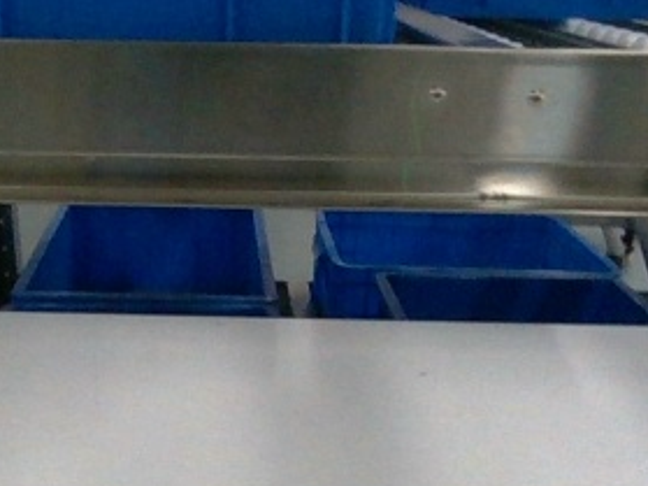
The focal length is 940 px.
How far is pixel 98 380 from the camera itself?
21.99 inches

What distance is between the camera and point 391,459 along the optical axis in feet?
1.70

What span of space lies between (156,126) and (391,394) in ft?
0.71

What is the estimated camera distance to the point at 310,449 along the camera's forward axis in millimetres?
520

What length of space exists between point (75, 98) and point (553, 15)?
2.292ft

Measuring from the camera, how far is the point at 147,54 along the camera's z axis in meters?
0.55

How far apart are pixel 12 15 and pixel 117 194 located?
0.408 feet

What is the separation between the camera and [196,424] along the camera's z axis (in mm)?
530

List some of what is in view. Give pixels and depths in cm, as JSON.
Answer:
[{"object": "white table", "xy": [240, 436], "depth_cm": 52.5}]

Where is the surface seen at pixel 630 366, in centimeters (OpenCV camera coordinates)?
(19.5, 8.0, 62.9)

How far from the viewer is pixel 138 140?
1.865 feet

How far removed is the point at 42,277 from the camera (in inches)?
53.36

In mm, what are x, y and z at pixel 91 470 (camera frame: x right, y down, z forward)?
(-124, 122, 483)

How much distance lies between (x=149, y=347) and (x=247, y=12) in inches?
8.55

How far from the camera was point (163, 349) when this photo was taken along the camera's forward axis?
0.59m
